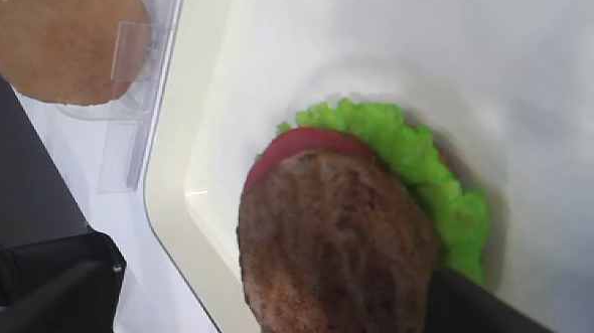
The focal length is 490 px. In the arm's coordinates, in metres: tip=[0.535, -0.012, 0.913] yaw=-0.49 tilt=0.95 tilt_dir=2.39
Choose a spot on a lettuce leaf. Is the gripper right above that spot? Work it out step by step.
Lettuce leaf: at (458, 211)
Going straight down, the gripper lands at: (409, 253)
Error right in the picture ≈ 0.007 m
Error up in the picture ≈ 0.013 m
Picture right, in the arm's axes = (cos(yaw), sin(yaw)) = (cos(-0.49), sin(-0.49)) = (0.882, -0.471)
Picture up, in the arm's axes = (-sin(yaw), cos(yaw)) = (0.471, 0.882)
Move = error right × picture right + error up × picture up = 0.007 × (0.882, -0.471) + 0.013 × (0.471, 0.882) = (0.012, 0.008) m
Target = tip + move = (0.535, -0.012) + (0.012, 0.008) = (0.547, -0.004) m
Length of the move = √(0.012² + 0.008²) = 0.014 m
Lined up (within 0.02 m)? 0.014 < 0.02, so yes
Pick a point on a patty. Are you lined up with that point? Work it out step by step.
Patty: at (339, 248)
Going straight down, the gripper lands at: (409, 253)
Error right in the picture ≈ -0.015 m
Error up in the picture ≈ 0.000 m
Picture right, in the arm's axes = (cos(yaw), sin(yaw)) = (cos(-0.49), sin(-0.49)) = (0.882, -0.471)
Picture up, in the arm's axes = (-sin(yaw), cos(yaw)) = (0.471, 0.882)
Move = error right × picture right + error up × picture up = -0.015 × (0.882, -0.471) + 0.000 × (0.471, 0.882) = (-0.013, 0.007) m
Target = tip + move = (0.535, -0.012) + (-0.013, 0.007) = (0.522, -0.005) m
Length of the move = √((-0.013)² + 0.007²) = 0.015 m
Lined up (within 0.02 m)? 0.015 < 0.02, so yes
